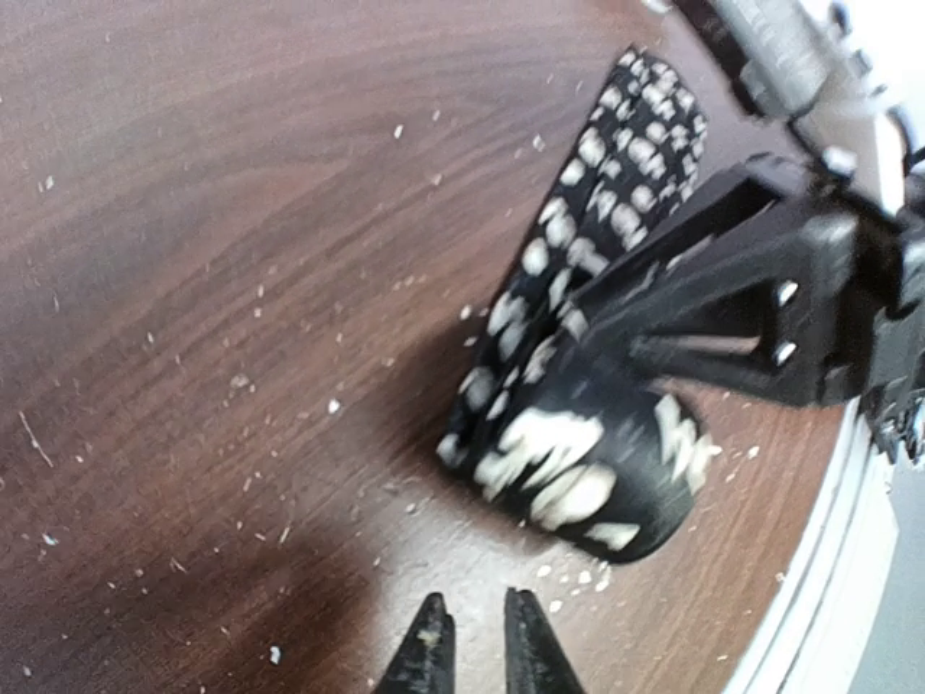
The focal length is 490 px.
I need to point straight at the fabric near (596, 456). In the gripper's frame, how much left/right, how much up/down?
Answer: Move 0.026 meters to the right and 0.021 meters up.
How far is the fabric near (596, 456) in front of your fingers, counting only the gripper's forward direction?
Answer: About 0.028 meters along the axis.
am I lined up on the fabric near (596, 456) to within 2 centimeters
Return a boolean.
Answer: False
